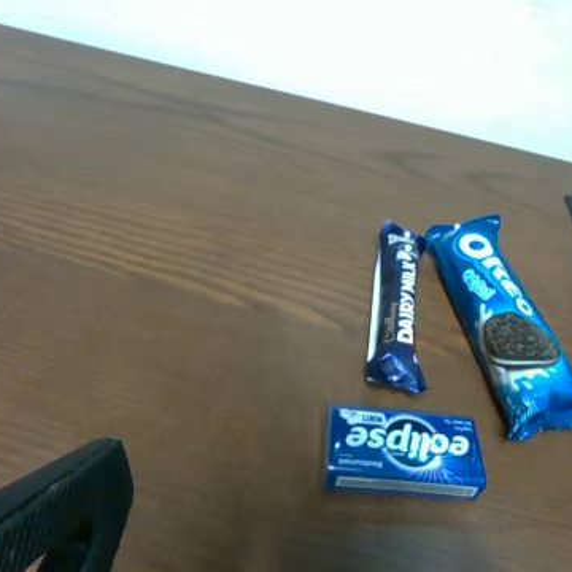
> Would a gripper starting at the right edge of the image have more or less risk of hitting the blue Oreo packet at column 544, row 402 than one at the left edge?
more
> Was the camera aimed too far left to have the blue Oreo packet at column 544, row 402 centred?
yes
